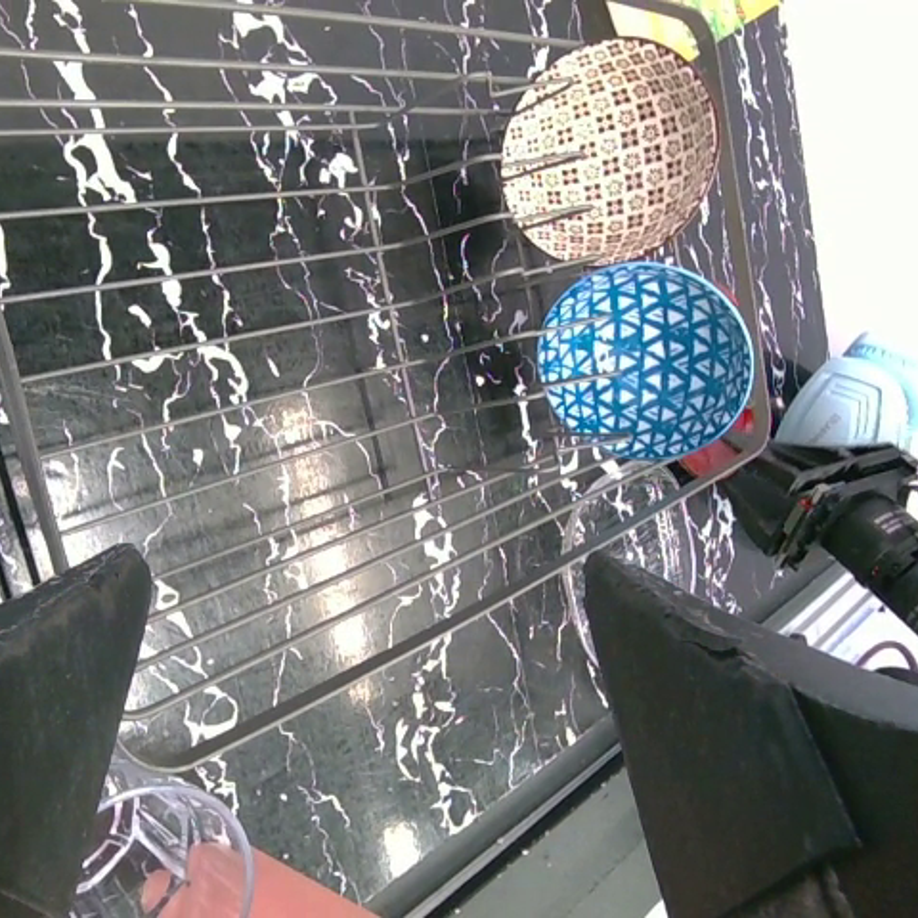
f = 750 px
(1) How far forward is the blue patterned bowl seen at (658, 343), measured from the fingertips along where the gripper points? (in centimeters) Tell me briefly.
Solution: The blue patterned bowl seen at (658, 343) is 23.3 centimeters ahead.
(2) To center the gripper on the tan-red patterned bowl seen at (612, 132), go left or right? Tell me briefly.
Solution: Right, judging by the image.
(3) How far does the TCP still need to travel forward to reach the level of the tan-red patterned bowl seen at (612, 132)? (in centimeters) Tell me briefly.
Solution: The tan-red patterned bowl seen at (612, 132) is 30.8 centimeters ahead.
(4) How much reach is still needed along the approach axis to get level with the dish rack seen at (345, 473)? (in centimeters) Tell me briefly.
Solution: 17.2 centimeters ahead.
(5) Which direction, left or right, aligns the end effector with the dish rack? Tell me briefly.
Solution: Left.
(6) Operator check: the blue patterned bowl seen at (658, 343) left or right of TCP? Tell me briefly.
Solution: Right, as far as I can tell.
